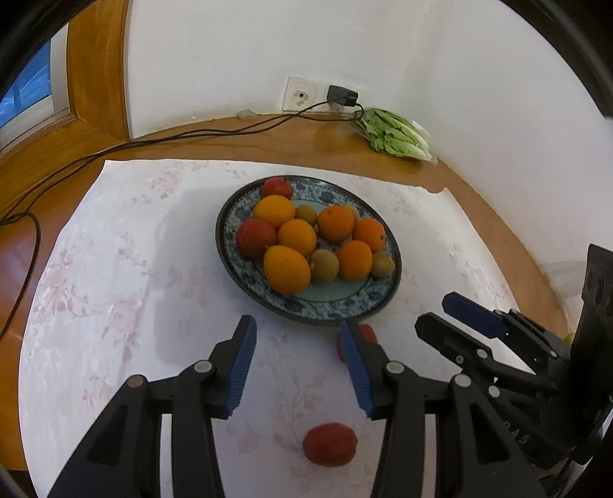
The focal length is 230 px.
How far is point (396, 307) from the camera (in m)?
0.204
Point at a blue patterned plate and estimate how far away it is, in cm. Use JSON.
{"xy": [335, 301], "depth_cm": 18.7}
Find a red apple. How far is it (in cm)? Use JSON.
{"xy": [277, 185], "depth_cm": 21.4}
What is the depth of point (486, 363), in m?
0.081
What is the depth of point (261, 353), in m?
0.155
